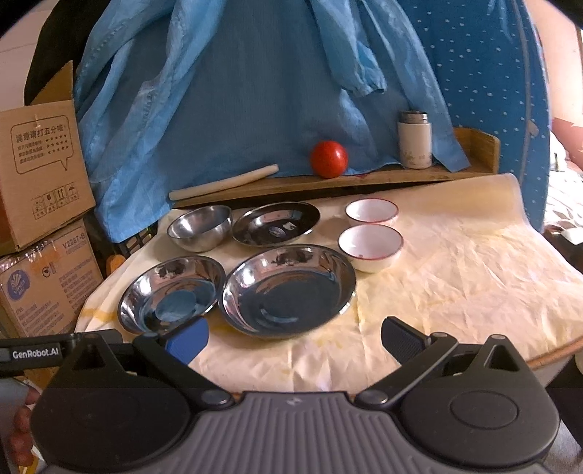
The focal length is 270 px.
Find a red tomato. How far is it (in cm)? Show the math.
Location: (328, 159)
Edge pixels: (309, 161), (348, 158)
Apparent span = sqrt((348 - 309)^2 + (161 - 158)^2) = 39 px
Physical span ≈ 7.1 cm
Distance from the camera = focal length * physical span / apparent span = 270 * 7.1 / 39 = 49.2 cm
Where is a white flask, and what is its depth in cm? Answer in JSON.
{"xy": [414, 140], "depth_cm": 43.5}
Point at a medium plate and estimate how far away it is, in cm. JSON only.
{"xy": [171, 293], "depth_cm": 36.8}
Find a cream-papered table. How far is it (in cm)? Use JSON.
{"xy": [455, 263], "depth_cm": 32.7}
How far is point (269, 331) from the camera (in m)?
0.27
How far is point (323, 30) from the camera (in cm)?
31.4
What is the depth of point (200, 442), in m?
0.04
